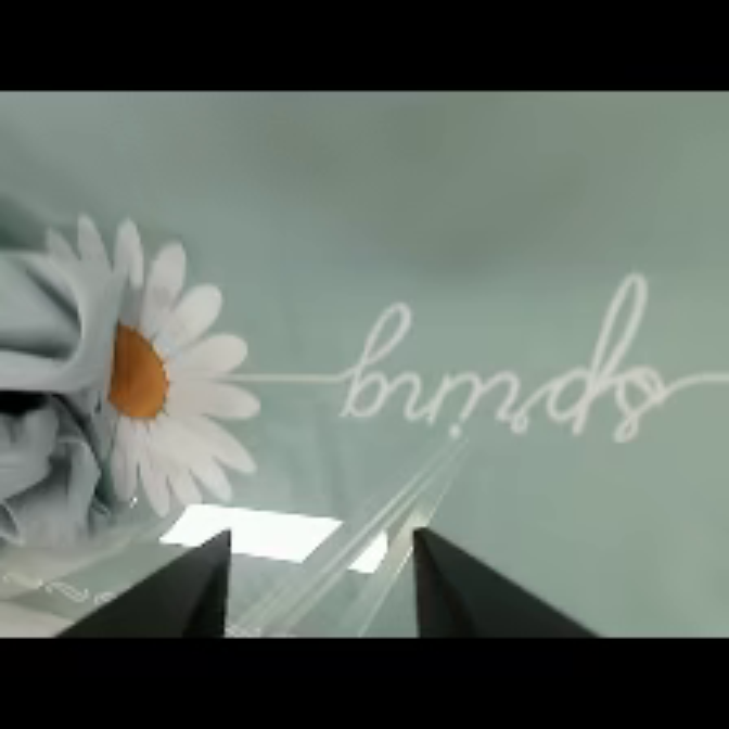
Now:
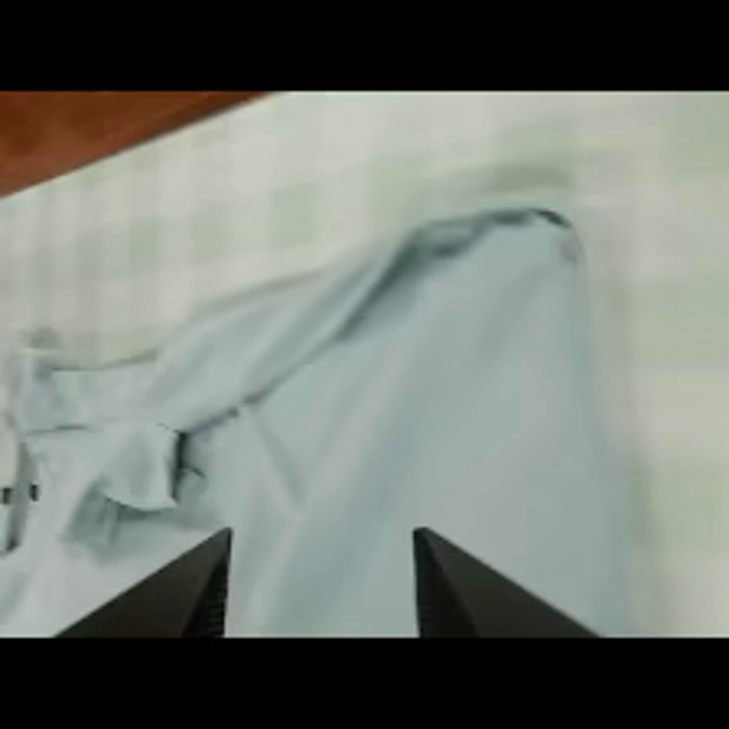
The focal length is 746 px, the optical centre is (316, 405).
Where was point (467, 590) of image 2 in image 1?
on the gripper
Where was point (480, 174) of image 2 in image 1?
out of view
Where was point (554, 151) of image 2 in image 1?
out of view
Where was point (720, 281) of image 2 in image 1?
out of view
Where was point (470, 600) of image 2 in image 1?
on the gripper
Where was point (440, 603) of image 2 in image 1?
on the gripper
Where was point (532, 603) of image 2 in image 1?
on the gripper
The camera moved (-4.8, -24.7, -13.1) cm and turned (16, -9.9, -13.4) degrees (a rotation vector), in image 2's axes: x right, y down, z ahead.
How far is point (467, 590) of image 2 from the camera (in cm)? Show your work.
In image 1: it moves with the camera, so can't triangulate
Depth ≈ 15.3 cm
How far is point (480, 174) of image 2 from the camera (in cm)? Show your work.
In image 1: out of view, so can't triangulate
Depth ≈ 38.2 cm
